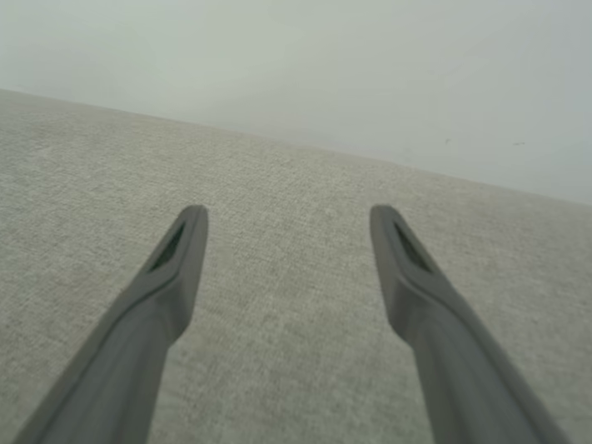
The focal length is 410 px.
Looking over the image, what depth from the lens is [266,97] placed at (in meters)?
0.506

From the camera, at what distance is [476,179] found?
0.462 meters

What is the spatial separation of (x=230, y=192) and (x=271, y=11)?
32.0 centimetres

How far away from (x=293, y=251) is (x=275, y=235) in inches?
0.61

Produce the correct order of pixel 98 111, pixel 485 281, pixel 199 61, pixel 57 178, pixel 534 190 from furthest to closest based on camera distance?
pixel 199 61, pixel 534 190, pixel 98 111, pixel 57 178, pixel 485 281

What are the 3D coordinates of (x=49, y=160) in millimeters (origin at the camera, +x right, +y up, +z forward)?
(-154, 38, 243)

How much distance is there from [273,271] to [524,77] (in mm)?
369

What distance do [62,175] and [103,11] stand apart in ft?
1.399

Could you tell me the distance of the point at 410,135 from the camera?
46.5cm

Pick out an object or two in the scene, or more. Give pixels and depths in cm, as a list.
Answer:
- pale wall [335,24]: 43.6 cm

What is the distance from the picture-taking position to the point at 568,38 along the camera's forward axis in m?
0.370

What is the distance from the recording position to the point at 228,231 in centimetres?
19.2

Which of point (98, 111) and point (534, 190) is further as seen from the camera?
point (534, 190)

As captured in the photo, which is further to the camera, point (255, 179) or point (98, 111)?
point (98, 111)

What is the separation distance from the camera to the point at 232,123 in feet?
1.770

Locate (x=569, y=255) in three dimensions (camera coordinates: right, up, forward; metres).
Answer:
(0.134, -0.016, 0.202)

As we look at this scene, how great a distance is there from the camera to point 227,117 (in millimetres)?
539

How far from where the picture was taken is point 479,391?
2.56 inches
